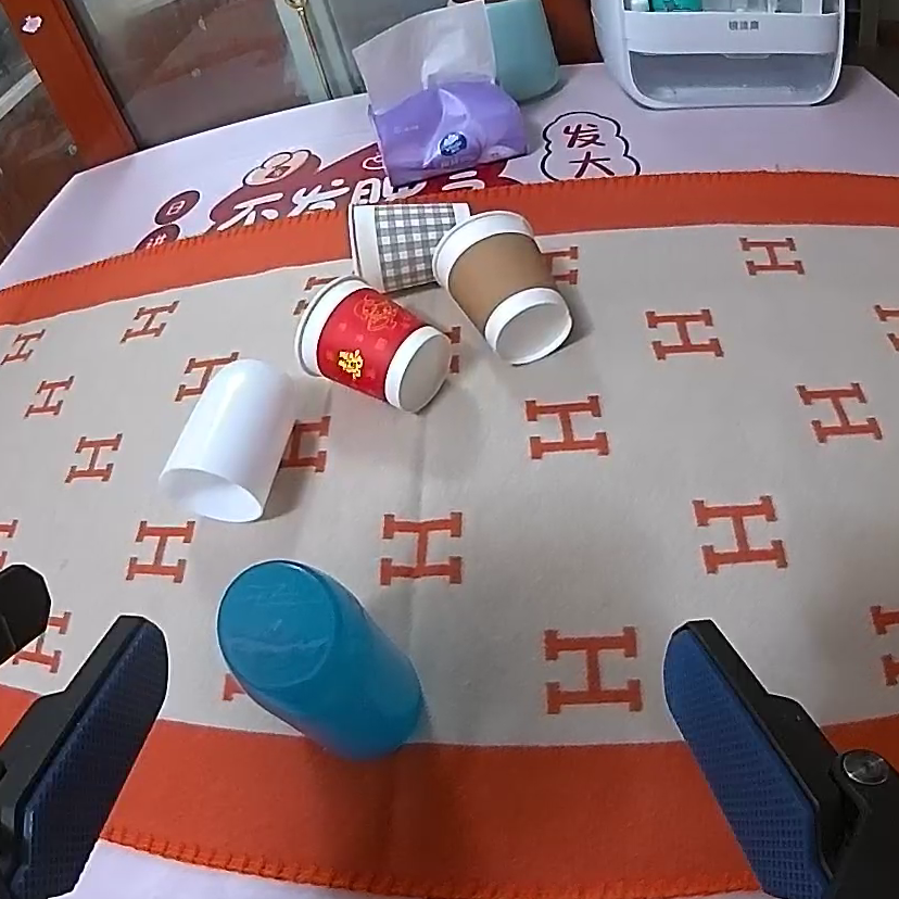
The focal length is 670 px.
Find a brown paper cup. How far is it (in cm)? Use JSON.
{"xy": [492, 267], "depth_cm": 42.4}
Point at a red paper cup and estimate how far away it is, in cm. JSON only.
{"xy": [359, 341], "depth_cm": 41.4}
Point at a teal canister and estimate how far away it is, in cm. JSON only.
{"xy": [528, 72], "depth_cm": 65.2}
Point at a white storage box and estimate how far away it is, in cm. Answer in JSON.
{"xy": [714, 57], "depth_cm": 56.3}
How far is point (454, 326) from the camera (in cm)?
48.6
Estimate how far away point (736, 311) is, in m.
0.434
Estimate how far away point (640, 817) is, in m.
0.270
